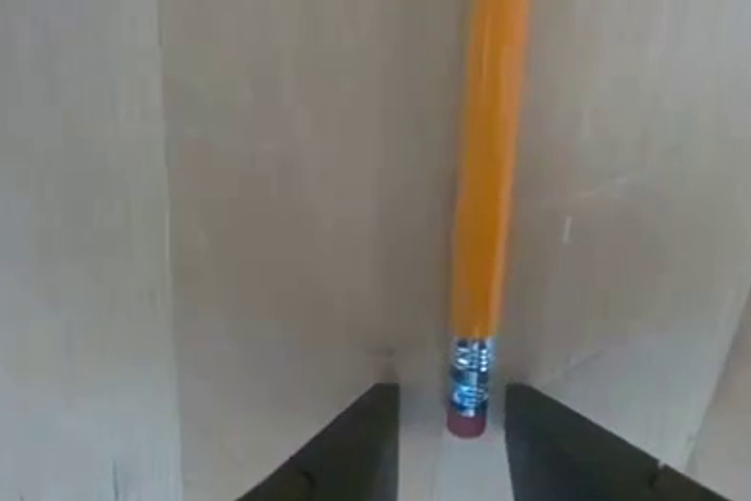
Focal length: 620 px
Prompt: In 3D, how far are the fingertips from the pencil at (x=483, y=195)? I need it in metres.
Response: 0.043

